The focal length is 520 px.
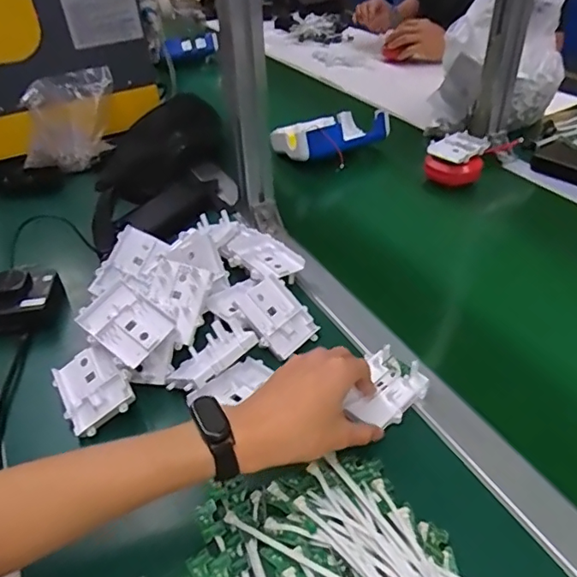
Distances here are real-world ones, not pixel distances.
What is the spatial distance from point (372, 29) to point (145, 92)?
699 mm

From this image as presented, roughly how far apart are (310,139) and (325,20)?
80.7cm

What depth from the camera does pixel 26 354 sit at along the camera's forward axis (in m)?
0.554

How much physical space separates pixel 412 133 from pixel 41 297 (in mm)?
639

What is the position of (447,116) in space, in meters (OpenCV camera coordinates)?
(0.279, -0.302, 0.910)

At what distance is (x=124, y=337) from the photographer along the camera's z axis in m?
0.501

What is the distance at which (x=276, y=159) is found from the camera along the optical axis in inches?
35.46

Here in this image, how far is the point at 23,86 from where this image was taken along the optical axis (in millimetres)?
859

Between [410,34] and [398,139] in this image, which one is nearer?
[398,139]

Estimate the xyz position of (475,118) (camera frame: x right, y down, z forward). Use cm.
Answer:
(30.5, -27.7, 84.4)

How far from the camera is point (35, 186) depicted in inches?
33.58

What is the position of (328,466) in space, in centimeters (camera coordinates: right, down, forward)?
(3.3, 14.7, 42.7)

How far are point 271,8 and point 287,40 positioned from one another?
8.44 inches

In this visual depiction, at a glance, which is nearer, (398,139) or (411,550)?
(411,550)

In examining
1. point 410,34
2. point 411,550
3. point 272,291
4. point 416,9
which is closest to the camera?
point 411,550

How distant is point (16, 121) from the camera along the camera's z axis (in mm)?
912

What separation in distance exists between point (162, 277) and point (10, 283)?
0.615 ft

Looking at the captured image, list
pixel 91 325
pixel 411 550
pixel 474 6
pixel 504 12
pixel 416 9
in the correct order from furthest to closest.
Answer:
pixel 416 9
pixel 474 6
pixel 504 12
pixel 91 325
pixel 411 550

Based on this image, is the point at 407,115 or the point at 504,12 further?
the point at 407,115

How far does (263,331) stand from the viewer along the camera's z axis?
1.752 ft

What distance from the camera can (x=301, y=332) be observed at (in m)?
0.554

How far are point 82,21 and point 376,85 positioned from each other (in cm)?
72.0

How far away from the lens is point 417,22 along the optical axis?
121.5 centimetres
